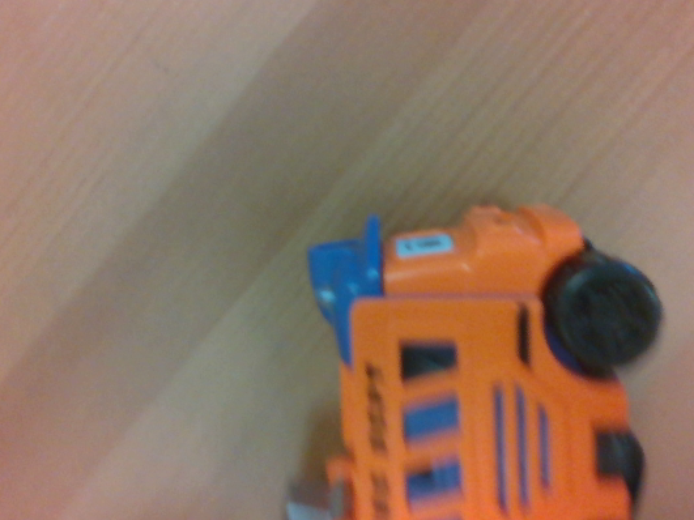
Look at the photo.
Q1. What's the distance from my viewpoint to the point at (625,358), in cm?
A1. 14.5

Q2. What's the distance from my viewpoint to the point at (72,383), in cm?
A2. 18.8

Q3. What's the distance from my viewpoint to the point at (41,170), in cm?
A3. 18.2

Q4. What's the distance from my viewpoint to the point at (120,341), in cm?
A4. 18.7

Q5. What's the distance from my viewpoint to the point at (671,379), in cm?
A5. 18.9

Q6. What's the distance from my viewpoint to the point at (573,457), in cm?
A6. 14.7

